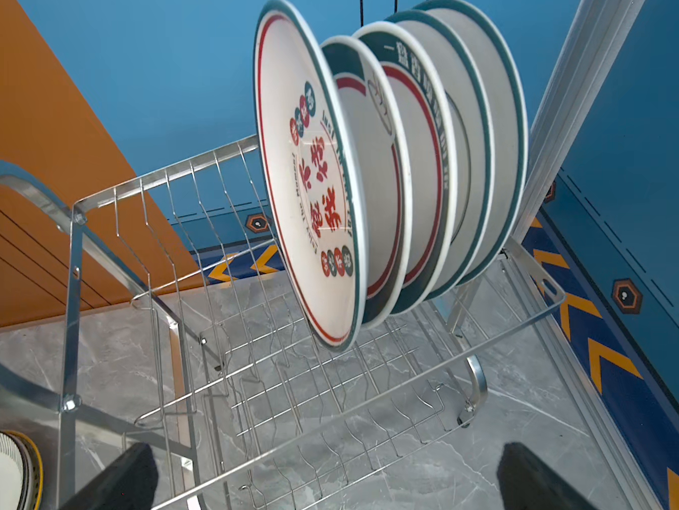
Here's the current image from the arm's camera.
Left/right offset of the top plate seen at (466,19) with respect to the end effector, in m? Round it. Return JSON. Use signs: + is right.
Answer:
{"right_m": 0.07}
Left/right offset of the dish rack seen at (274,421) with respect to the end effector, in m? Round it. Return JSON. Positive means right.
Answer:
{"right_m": -0.09}
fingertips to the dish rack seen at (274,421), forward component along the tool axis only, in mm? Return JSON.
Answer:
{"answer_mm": 289}
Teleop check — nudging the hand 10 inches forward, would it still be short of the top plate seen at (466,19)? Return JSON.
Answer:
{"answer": false}
